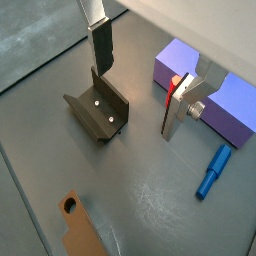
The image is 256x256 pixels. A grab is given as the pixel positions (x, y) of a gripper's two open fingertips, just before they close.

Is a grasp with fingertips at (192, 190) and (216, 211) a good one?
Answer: No

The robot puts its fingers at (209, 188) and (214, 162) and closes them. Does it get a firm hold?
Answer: No

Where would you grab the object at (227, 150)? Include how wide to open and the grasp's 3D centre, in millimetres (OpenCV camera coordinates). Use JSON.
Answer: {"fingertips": [[202, 162], [222, 183]], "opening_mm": 45, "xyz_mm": [170, 66, 302]}

